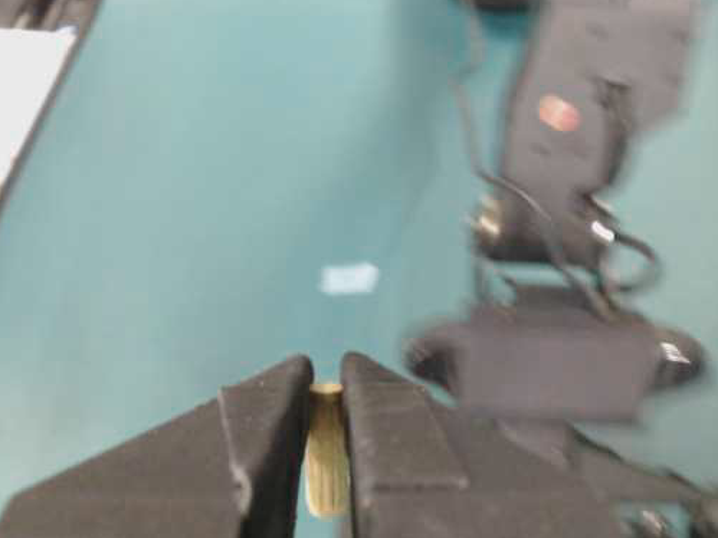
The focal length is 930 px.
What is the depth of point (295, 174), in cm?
57.6
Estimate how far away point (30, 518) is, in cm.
8.4
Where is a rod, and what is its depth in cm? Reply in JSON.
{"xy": [324, 459], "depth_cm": 14.4}
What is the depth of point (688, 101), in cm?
59.5
